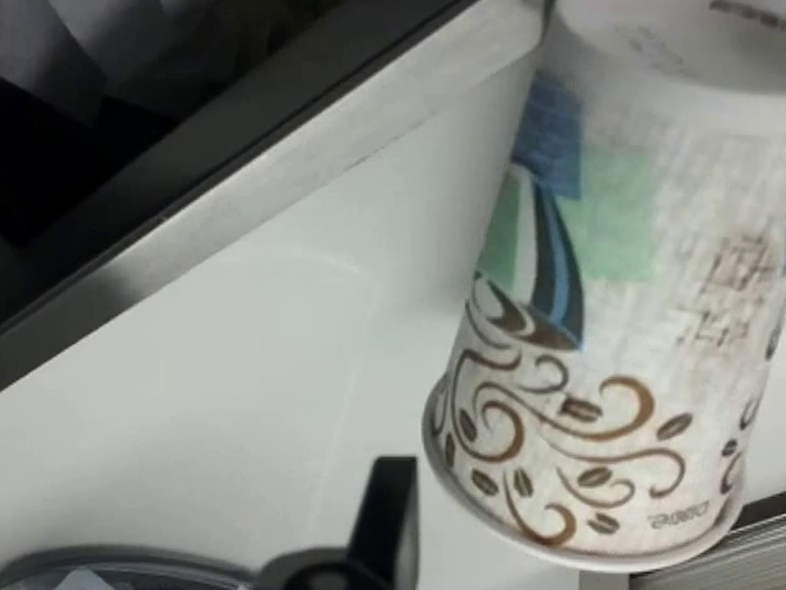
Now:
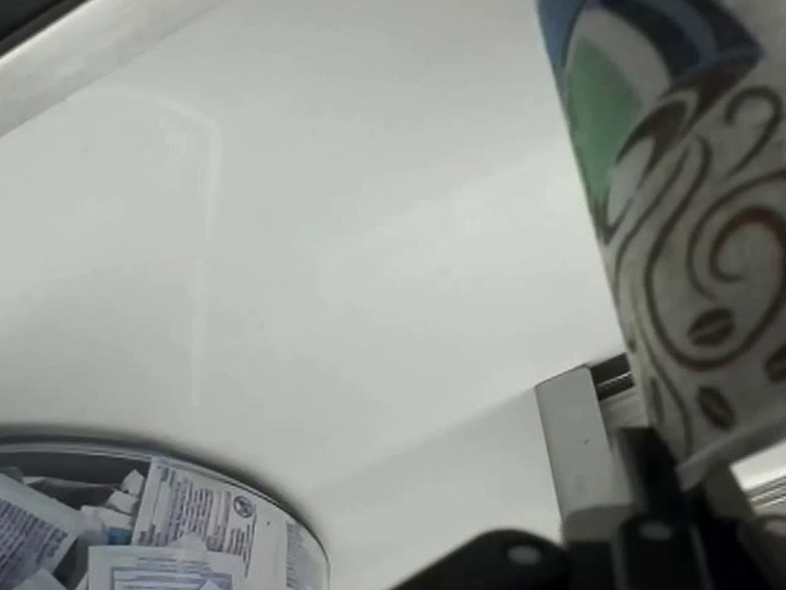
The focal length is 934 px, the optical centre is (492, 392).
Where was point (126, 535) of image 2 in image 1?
out of view
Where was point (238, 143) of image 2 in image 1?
[276, 340]
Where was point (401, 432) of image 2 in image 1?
[461, 585]
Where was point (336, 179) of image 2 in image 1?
[361, 370]
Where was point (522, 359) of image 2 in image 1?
hidden
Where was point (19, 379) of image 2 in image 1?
[135, 511]
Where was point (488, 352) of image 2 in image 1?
hidden
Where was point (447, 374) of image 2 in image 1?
[493, 537]
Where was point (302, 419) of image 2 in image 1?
hidden
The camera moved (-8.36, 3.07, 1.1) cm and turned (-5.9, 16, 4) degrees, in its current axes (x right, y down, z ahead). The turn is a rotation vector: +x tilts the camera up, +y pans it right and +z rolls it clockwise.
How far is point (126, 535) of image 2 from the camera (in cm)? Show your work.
In image 1: out of view, so can't triangulate
Estimated depth: about 33.3 cm
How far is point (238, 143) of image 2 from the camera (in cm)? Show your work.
In image 1: (276, 340)
Lens distortion: small
Corrected for the turn = (276, 340) rotated by (5.9, -16, -4) degrees = (-38, 257)
Disparity in x = -38 - 238 = -276 px
Pixels from centre = -38 - 492 = -530 px
Depth = (focal length * move right - pixels from centre * move ahead) / disparity = (934 * (-8.36) - (-530) * 1.1) / (-276) = (-7808.24 - (-583)) / (-276) = -7225.24 / (-276) = 26.2 cm
